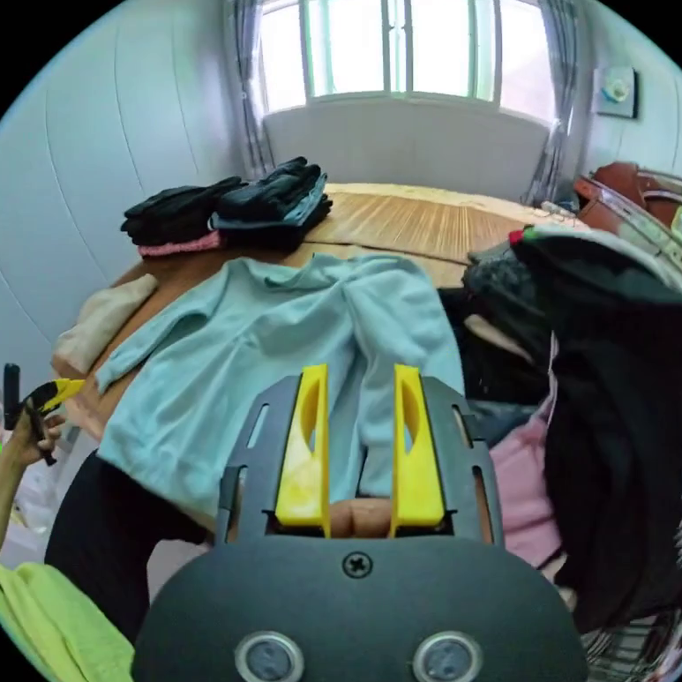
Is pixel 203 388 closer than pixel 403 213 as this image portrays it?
Yes

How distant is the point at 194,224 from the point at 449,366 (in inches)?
32.96

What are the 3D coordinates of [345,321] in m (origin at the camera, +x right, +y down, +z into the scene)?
(0.006, -0.029, 0.369)

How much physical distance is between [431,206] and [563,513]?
1.041 metres

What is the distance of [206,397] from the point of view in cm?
33.9

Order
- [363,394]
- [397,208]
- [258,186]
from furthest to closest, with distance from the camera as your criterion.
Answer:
1. [397,208]
2. [258,186]
3. [363,394]

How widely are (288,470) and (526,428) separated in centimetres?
26.9

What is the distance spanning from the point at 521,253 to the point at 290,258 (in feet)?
1.740

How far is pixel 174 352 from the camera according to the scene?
415 millimetres

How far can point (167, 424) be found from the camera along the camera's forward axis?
32.1 cm

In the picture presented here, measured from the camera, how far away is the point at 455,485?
0.057 meters

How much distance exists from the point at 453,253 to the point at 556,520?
61.7 cm

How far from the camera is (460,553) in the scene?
36 mm

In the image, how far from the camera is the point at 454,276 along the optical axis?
0.521 metres

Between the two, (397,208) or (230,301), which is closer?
(230,301)

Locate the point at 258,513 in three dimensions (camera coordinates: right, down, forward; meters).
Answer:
(-0.024, 0.045, 0.054)

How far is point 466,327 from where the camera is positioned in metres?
0.386

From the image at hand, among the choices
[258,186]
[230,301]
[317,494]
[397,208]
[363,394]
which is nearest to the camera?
[317,494]

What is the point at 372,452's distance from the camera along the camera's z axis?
24.8 centimetres

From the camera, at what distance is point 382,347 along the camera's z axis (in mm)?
302

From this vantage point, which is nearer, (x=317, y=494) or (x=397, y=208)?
(x=317, y=494)

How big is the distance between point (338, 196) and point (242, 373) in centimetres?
99.4

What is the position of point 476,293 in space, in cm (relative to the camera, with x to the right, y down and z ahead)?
(22.9, -8.8, 38.3)
